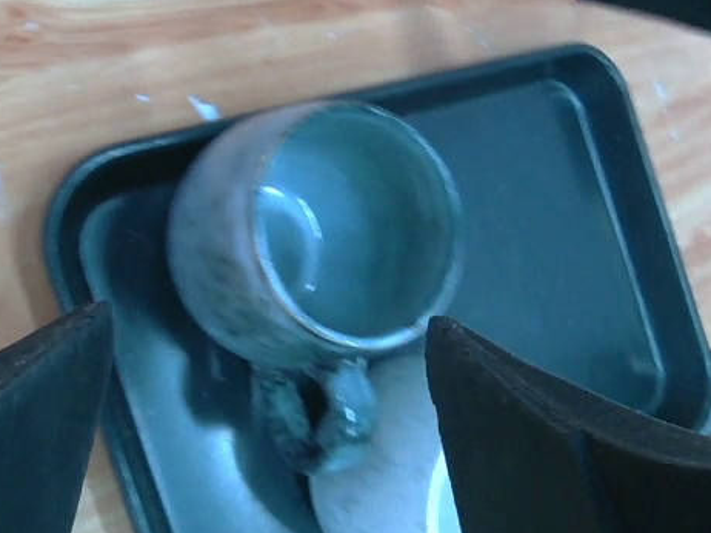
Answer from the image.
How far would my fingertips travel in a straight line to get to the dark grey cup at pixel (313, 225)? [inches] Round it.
roughly 5 inches
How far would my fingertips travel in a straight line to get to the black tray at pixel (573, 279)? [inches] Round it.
roughly 11 inches
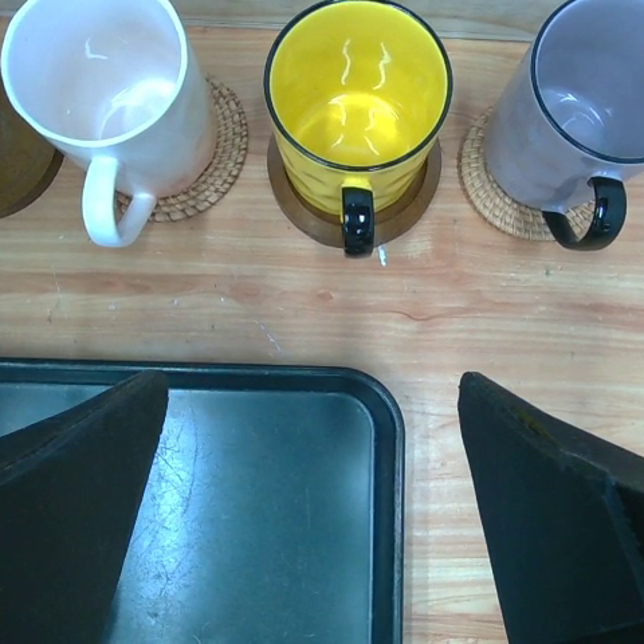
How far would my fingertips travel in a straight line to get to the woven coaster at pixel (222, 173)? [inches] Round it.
roughly 9 inches
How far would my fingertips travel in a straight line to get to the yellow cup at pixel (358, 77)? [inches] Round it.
roughly 8 inches
